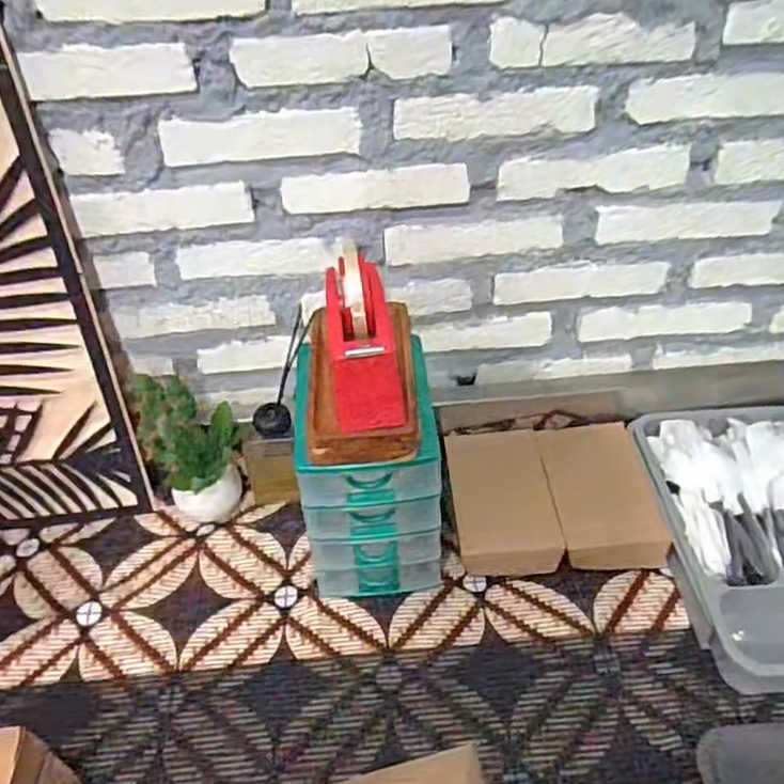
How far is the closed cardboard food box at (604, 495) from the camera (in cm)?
82.3
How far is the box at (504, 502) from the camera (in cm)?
82.9
